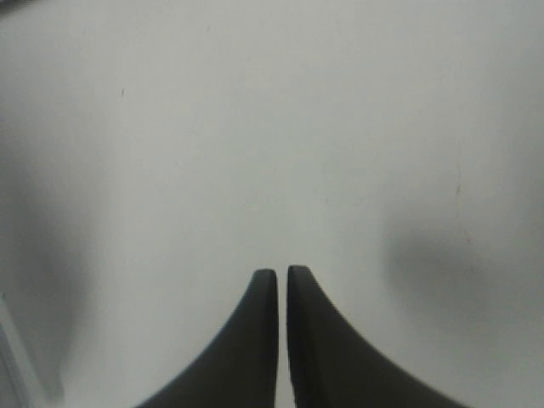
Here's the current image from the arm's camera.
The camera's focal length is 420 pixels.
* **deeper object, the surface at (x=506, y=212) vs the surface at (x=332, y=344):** the surface at (x=506, y=212)
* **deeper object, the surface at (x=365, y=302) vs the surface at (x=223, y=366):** the surface at (x=365, y=302)
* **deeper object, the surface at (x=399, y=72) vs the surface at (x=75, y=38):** the surface at (x=75, y=38)
